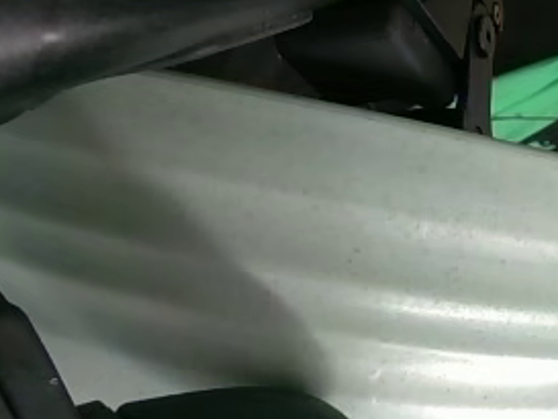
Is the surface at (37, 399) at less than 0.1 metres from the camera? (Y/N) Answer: Y
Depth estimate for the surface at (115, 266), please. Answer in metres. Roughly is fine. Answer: about 0.11 metres
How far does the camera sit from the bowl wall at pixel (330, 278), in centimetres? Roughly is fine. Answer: about 11 centimetres
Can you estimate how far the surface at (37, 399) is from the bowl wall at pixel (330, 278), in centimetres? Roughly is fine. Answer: about 4 centimetres
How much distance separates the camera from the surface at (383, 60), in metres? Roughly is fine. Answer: about 0.12 metres
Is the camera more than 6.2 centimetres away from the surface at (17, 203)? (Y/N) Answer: Y
